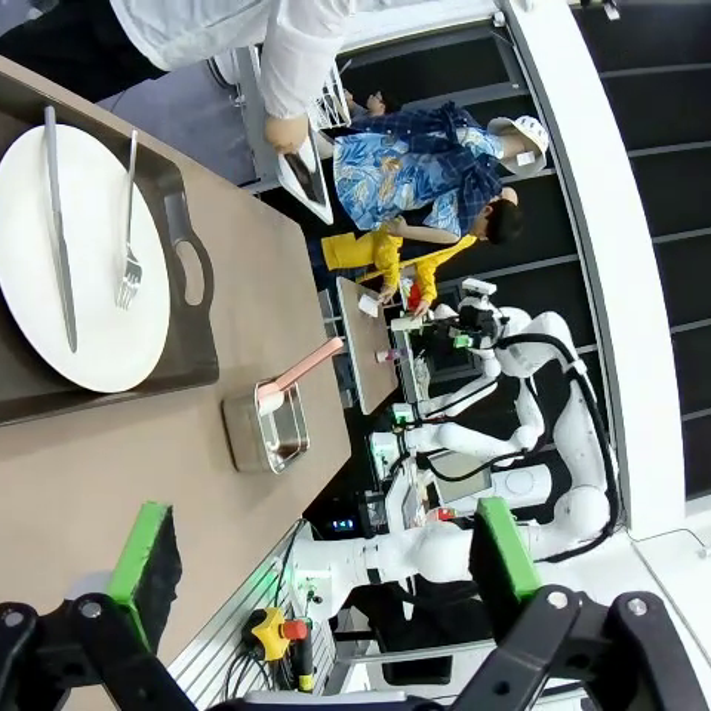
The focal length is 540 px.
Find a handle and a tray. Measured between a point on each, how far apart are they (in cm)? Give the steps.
Handle: at (335, 344), depth ≈ 72.7 cm
Tray: at (5, 384), depth ≈ 35.2 cm
Gap across the image ≈ 25.8 cm
Depth gap = 72.7 - 35.2 = 37.5 cm
Distance = √(gap across the image² + depth gap²) = √(25.8² + 37.5²) = 45.5 cm
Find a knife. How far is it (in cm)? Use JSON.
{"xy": [61, 262], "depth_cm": 41.7}
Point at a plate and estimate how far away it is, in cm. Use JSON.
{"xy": [120, 344], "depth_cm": 48.4}
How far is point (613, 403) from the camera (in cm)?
430.4
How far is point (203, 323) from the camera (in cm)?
64.9
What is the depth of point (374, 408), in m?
2.418
